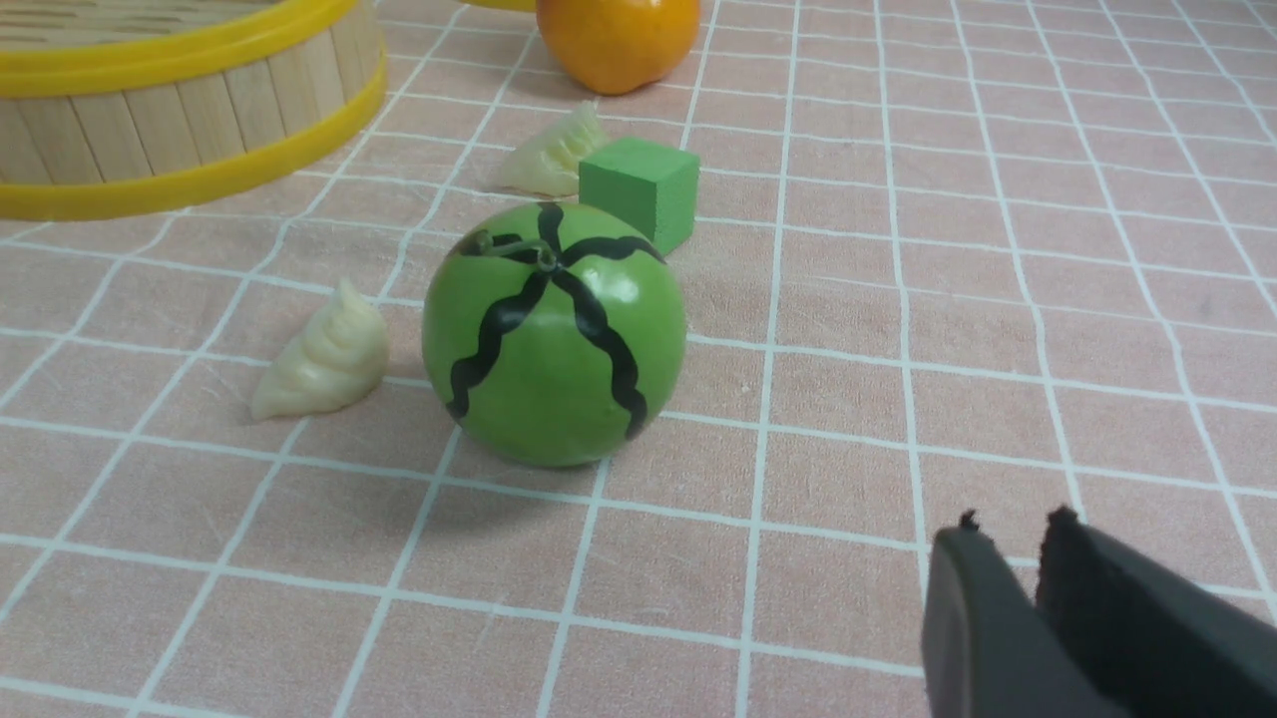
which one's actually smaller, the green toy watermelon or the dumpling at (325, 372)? The dumpling
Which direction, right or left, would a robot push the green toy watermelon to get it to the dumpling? Left
